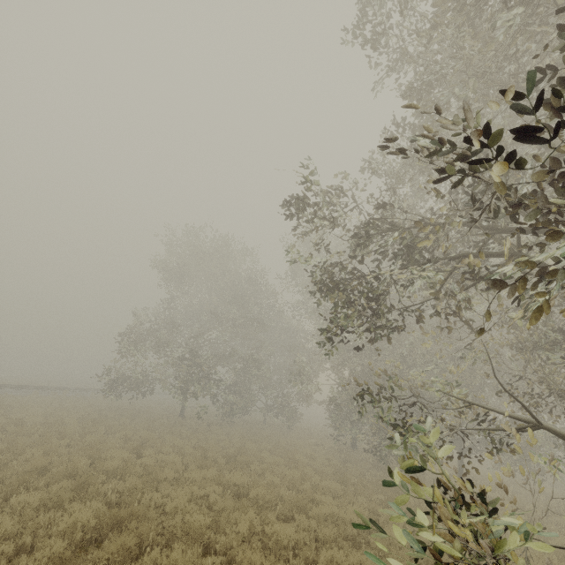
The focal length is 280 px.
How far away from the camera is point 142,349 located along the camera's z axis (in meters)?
20.9

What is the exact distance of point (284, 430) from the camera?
26281 mm

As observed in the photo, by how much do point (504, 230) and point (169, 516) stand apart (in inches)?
398

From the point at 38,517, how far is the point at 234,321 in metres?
16.5

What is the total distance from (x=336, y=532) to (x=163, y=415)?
1890 cm

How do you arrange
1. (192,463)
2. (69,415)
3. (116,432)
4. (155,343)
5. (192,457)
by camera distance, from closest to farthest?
(192,463)
(192,457)
(116,432)
(69,415)
(155,343)

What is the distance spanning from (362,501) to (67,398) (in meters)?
26.4

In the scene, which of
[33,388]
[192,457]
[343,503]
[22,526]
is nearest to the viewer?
[22,526]

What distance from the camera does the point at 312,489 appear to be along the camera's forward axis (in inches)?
408

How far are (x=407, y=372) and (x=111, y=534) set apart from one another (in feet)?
48.1

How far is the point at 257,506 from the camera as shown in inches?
344

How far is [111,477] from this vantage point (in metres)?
9.08

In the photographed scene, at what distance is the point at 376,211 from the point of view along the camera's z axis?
745cm

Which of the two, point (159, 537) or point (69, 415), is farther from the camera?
point (69, 415)

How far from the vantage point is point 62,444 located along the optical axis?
11.6 m

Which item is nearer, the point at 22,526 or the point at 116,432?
the point at 22,526

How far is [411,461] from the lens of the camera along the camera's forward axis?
2.53 metres

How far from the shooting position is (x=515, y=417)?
488 cm

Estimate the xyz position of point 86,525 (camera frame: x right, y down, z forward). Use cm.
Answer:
(-406, 502, 584)

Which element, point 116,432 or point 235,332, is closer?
point 116,432

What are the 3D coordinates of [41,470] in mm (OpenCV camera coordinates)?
(-7565, 5906, 8852)

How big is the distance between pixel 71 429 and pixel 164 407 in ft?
54.5

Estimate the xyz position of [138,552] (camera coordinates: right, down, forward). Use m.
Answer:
(-2.74, 5.12, 5.36)
